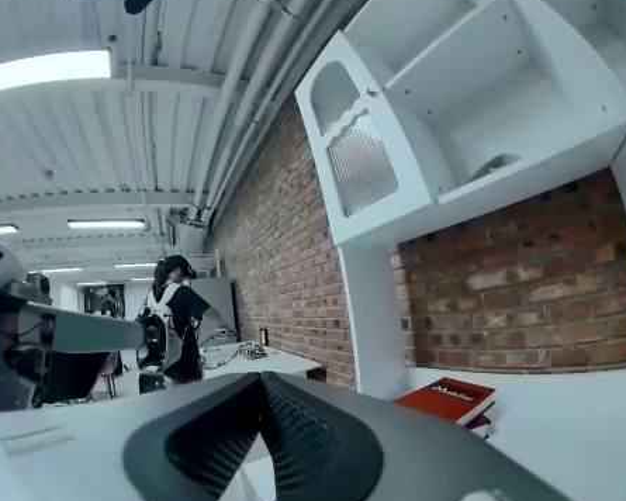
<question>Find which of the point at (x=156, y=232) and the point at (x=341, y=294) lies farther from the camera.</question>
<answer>point at (x=156, y=232)</answer>
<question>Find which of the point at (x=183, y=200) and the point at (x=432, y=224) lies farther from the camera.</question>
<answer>point at (x=183, y=200)</answer>
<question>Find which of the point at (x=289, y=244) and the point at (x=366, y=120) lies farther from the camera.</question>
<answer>point at (x=289, y=244)</answer>
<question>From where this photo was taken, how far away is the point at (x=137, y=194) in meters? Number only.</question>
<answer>2.34</answer>
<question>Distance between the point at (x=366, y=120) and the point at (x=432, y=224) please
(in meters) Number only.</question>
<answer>0.32</answer>
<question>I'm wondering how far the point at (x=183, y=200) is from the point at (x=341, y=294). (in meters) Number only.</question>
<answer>2.83</answer>
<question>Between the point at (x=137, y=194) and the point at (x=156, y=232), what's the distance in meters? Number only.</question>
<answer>1.11</answer>
